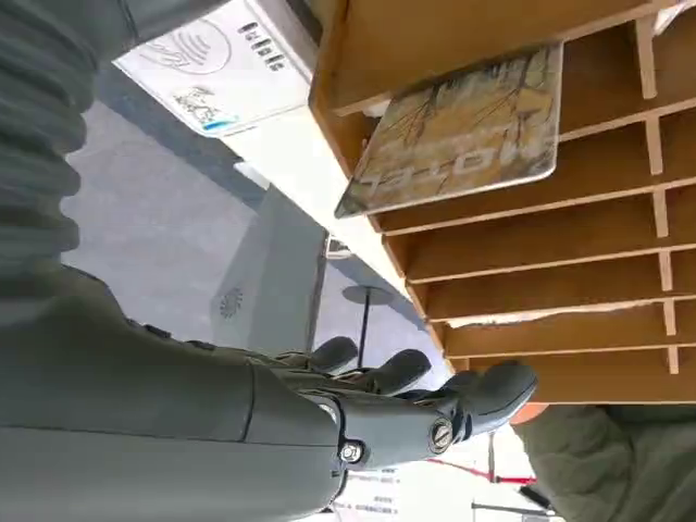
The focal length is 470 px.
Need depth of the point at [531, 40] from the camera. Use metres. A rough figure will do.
around 0.12 m

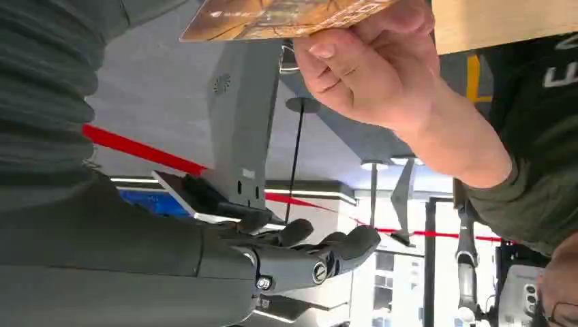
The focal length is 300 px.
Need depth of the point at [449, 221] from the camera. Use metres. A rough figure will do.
around 5.00 m

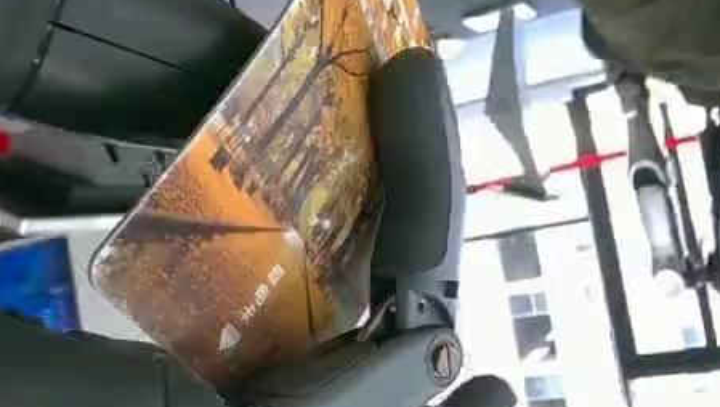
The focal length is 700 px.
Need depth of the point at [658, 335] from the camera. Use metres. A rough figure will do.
around 5.00 m

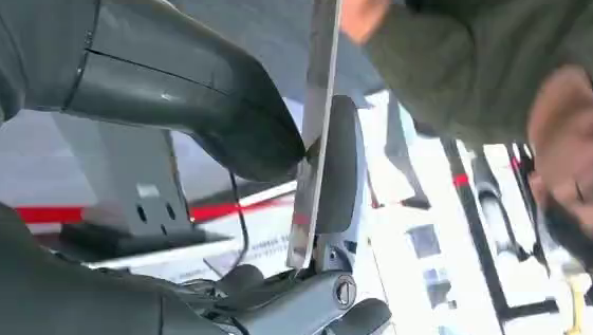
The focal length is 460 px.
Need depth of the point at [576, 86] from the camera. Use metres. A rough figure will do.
around 0.71 m

